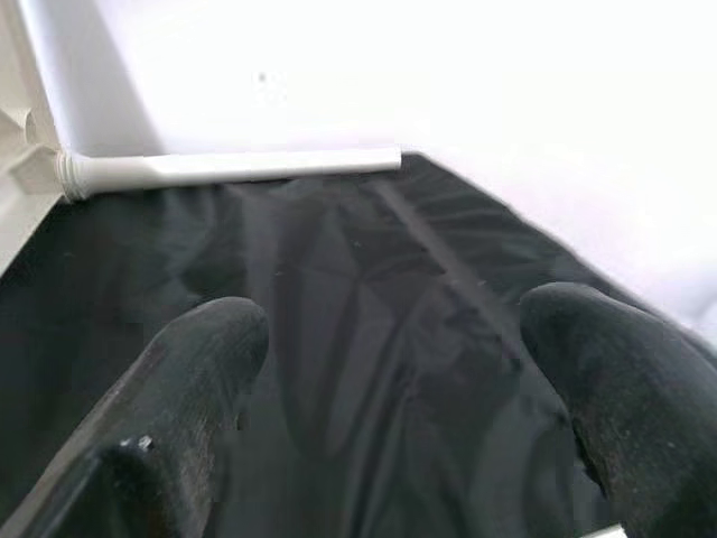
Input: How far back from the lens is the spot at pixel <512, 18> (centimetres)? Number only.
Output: 58.3
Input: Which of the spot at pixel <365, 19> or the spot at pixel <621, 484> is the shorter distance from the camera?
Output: spot at pixel <621, 484>
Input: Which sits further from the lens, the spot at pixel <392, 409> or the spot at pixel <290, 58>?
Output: spot at pixel <290, 58>
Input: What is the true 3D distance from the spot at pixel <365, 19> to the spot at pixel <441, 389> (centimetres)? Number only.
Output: 46.8
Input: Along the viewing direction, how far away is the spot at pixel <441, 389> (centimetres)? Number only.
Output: 25.4
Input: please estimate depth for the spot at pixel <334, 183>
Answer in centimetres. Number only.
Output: 51.3
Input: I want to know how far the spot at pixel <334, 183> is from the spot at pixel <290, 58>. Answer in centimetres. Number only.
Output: 17.2
